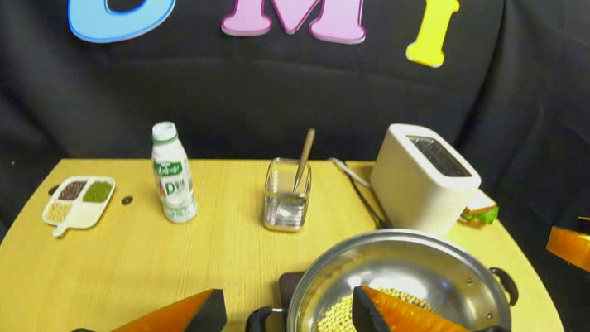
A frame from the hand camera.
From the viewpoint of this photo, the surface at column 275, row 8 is 0.507 m away.
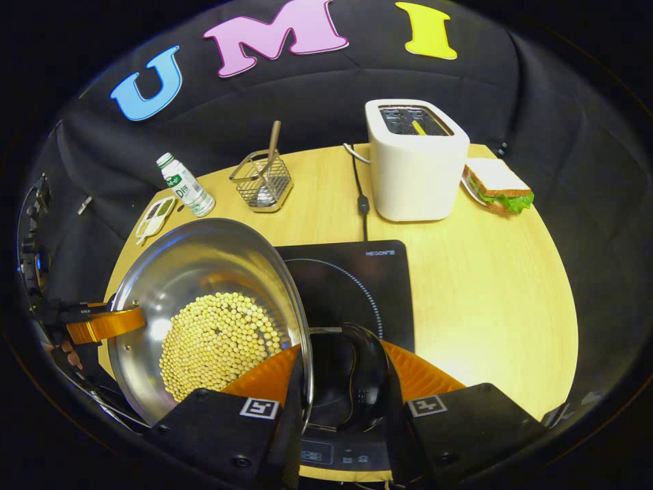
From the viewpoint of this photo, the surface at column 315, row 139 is 0.630 m away.
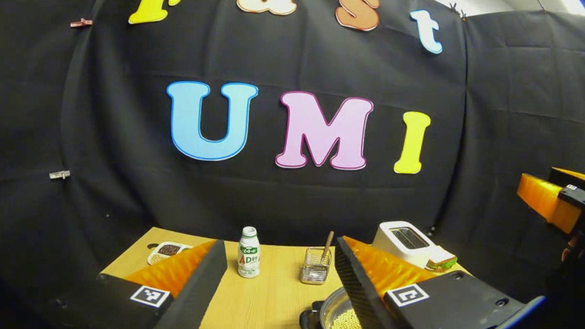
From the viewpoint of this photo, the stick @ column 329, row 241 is 0.667 m away.
